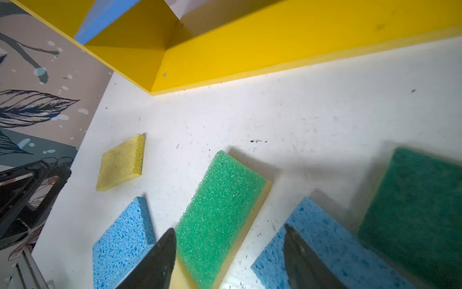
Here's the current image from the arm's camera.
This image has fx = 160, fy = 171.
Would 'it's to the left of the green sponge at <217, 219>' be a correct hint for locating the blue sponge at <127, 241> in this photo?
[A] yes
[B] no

A

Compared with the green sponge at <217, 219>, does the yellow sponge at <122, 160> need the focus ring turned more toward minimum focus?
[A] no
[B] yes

A

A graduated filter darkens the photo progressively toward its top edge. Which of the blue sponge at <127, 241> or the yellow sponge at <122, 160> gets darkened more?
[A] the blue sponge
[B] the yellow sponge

B

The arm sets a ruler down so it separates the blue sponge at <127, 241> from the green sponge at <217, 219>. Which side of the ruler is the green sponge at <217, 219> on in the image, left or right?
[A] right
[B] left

A

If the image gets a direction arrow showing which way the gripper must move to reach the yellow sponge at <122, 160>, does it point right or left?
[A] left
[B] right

A

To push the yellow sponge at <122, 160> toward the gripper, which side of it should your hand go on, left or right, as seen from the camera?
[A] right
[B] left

B

